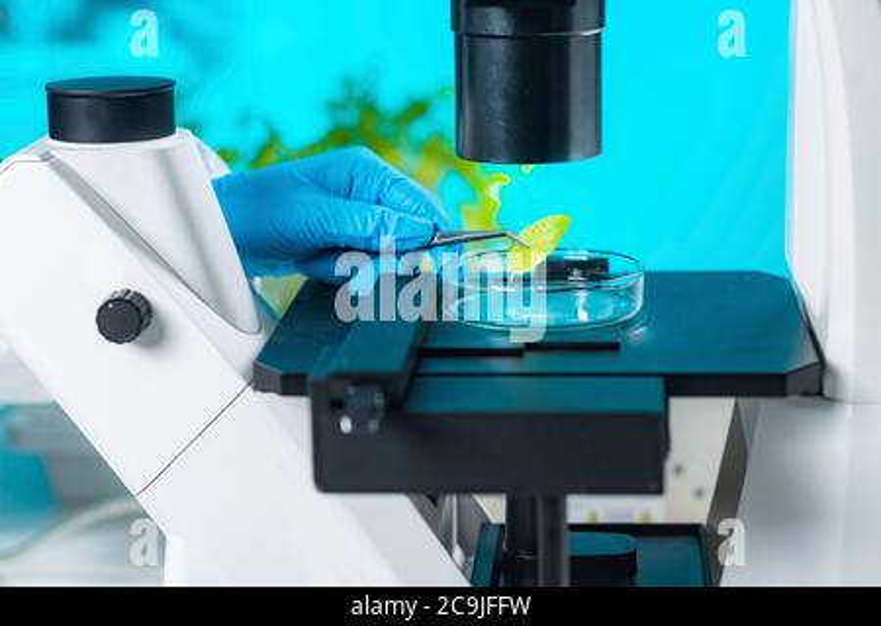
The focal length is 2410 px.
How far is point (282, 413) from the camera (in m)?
1.05
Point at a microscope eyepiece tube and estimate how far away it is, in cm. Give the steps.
Location: (110, 110)
Opposite edges: (49, 110), (173, 108)
Size in the image = sqrt((173 - 49)^2 + (110 - 108)^2) = 124 px
Physical size: about 5.5 cm
Distance from the camera = focal length * physical size / size in the image = 2410 * 5.5 / 124 = 106.9 cm
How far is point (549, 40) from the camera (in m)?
1.01
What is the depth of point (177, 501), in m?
1.05
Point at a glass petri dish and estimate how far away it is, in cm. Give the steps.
Location: (545, 290)
Opposite edges: (445, 292), (643, 290)
Size in the image = sqrt((643 - 445)^2 + (292 - 290)^2) = 198 px
Physical size: about 9.3 cm
Distance from the camera = focal length * physical size / size in the image = 2410 * 9.3 / 198 = 113.2 cm
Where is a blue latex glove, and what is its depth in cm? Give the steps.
Location: (324, 212)
Opposite edges: (226, 218), (439, 206)
Size in the image = sqrt((439 - 226)^2 + (218 - 206)^2) = 213 px
Physical size: about 10.4 cm
Distance from the camera = focal length * physical size / size in the image = 2410 * 10.4 / 213 = 117.7 cm
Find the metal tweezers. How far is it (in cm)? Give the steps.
Location: (470, 237)
Opposite edges: (425, 247), (521, 239)
Size in the image = sqrt((521 - 425)^2 + (247 - 239)^2) = 96 px
Physical size: about 4.6 cm
Distance from the camera = focal length * physical size / size in the image = 2410 * 4.6 / 96 = 115.5 cm
